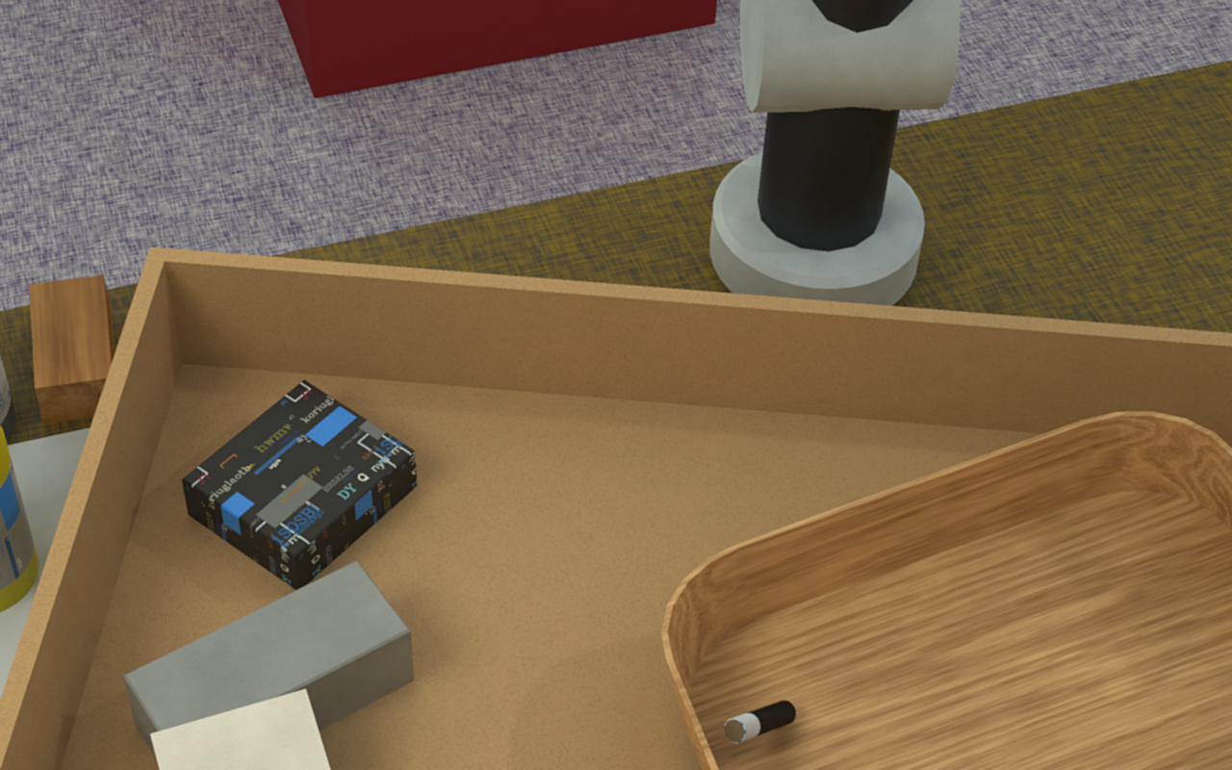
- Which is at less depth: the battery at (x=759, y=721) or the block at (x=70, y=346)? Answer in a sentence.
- The battery is nearer.
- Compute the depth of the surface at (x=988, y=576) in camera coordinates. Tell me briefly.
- Maybe 94.3 cm.
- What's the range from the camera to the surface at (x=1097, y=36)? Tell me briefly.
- Roughly 236.2 cm.
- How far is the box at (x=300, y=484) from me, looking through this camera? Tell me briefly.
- Close to 97.7 cm.
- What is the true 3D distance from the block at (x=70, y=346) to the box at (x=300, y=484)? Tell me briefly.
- About 15.2 cm apart.
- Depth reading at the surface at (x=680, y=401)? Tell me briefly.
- Somewhere near 105.5 cm.
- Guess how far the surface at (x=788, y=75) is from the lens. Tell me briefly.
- 98.8 cm from the camera.
